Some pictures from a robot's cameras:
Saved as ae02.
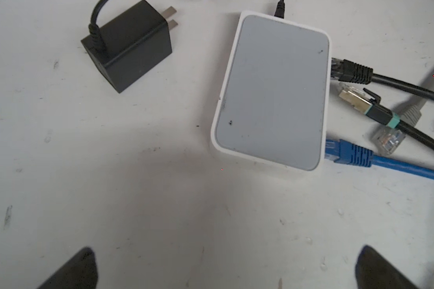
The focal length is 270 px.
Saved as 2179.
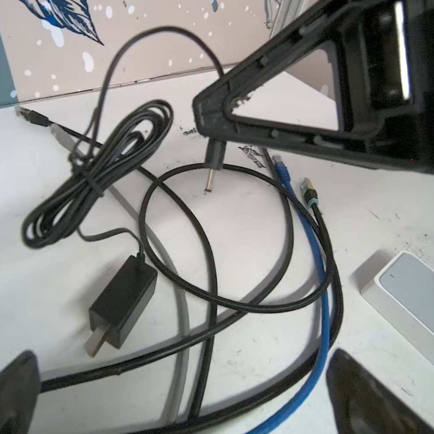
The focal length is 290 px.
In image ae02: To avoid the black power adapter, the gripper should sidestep right.
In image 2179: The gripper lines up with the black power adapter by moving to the left.
